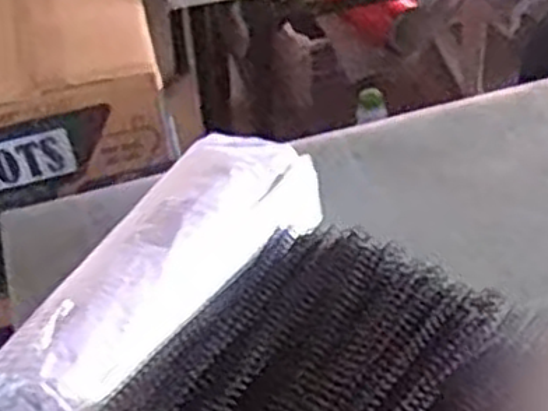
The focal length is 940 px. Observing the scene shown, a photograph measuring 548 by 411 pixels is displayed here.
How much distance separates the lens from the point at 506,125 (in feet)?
2.758

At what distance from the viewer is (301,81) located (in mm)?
2023

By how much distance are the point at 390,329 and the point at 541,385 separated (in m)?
0.122

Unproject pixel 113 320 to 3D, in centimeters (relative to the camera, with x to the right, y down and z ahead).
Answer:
(-9.7, 7.1, 58.5)

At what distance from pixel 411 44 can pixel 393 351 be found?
1502 millimetres

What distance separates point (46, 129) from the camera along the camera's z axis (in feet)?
3.874

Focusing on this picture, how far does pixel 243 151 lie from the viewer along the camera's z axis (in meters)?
0.698

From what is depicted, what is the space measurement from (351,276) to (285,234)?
0.229ft

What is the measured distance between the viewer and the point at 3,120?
1159 mm

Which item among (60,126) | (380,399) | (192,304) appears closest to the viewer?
(380,399)

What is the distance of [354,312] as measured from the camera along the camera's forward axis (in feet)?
1.934

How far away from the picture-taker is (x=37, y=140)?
119.0 cm

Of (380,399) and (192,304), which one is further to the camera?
(192,304)

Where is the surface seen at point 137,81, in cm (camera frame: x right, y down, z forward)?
(-16.5, -15.1, 117.4)

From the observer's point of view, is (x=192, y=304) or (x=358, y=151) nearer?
(x=192, y=304)

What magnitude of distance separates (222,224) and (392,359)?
0.159m

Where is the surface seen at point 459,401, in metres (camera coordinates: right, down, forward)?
(0.118, 0.125, 0.589)

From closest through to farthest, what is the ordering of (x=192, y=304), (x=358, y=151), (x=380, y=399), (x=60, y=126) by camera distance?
(x=380, y=399) < (x=192, y=304) < (x=358, y=151) < (x=60, y=126)

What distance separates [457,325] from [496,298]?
7.1 cm

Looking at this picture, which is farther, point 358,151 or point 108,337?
point 358,151

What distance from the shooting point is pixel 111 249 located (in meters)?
0.642

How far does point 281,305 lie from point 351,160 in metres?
0.243

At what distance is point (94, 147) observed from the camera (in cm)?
121.3
